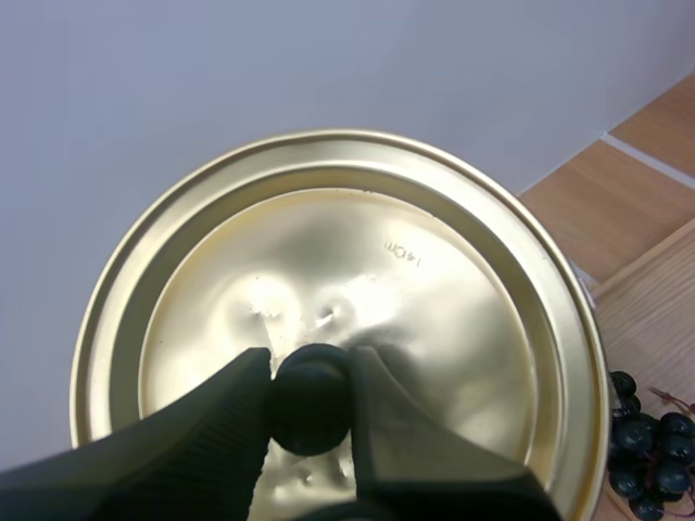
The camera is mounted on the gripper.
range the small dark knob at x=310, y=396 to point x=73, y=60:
8.5 in
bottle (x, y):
not found
